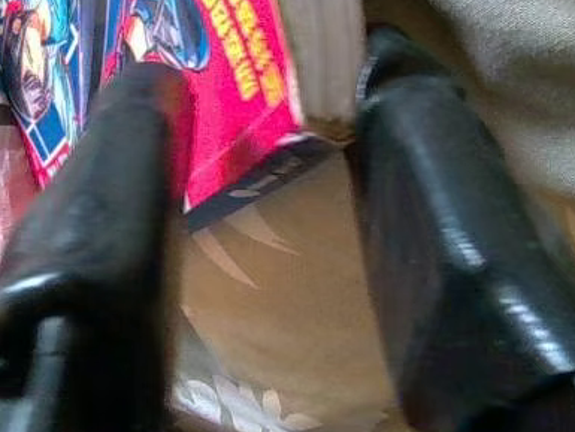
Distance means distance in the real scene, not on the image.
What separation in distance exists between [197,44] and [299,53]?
0.097ft

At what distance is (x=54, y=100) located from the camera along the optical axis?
0.627 ft

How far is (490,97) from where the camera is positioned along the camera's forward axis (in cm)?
8.6

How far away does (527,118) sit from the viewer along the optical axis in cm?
8.8

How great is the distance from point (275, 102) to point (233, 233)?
0.184 ft

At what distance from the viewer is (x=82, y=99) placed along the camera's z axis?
0.167 metres

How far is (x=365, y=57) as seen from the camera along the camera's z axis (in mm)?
81

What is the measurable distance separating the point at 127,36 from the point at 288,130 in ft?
0.215

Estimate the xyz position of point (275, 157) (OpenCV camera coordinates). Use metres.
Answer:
(-0.002, -0.009, 0.088)

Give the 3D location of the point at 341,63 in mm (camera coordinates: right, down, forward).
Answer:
(7, -21, 80)

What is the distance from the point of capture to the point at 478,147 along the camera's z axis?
2.98 inches

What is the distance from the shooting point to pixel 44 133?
8.31 inches

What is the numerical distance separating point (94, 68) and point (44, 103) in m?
0.060

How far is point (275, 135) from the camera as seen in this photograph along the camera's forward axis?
0.085m

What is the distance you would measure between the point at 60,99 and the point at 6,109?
68 millimetres

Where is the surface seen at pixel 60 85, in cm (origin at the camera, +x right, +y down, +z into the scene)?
(-7.2, -4.1, 18.3)

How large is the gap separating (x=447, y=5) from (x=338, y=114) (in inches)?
0.84

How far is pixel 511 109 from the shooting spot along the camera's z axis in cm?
8.7
